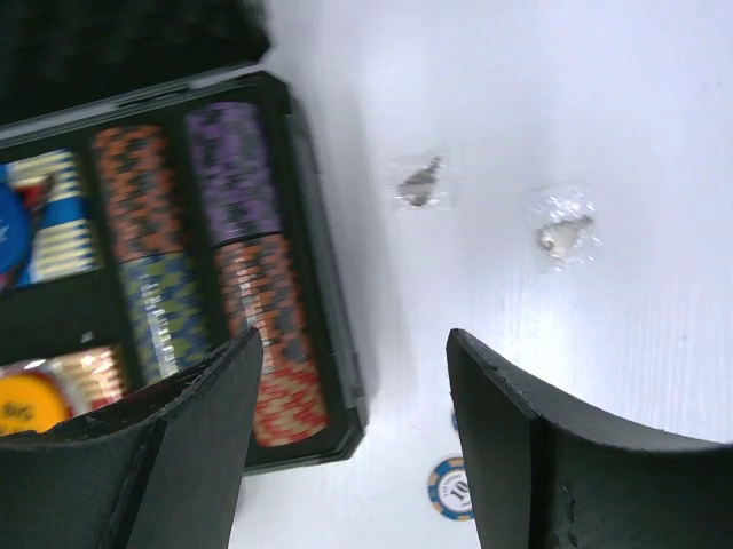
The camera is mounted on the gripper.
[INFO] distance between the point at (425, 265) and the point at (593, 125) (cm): 13.2
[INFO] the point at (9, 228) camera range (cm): 22.1
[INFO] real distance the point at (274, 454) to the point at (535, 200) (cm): 21.0
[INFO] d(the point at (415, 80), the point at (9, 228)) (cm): 23.6
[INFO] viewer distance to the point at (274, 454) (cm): 23.5
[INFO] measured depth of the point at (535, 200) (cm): 27.3
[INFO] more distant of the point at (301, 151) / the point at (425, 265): point at (425, 265)
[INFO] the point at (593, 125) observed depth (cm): 26.9
